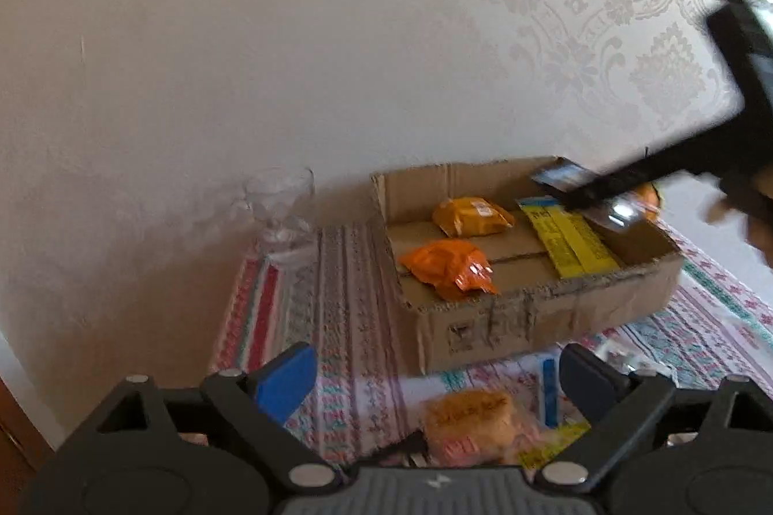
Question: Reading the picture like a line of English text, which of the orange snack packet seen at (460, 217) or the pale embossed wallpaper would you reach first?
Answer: the pale embossed wallpaper

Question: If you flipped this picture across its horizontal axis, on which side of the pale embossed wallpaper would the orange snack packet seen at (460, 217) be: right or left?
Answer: right

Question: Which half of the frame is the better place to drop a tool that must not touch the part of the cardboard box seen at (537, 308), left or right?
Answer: left

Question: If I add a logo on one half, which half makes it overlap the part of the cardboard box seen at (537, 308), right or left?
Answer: right

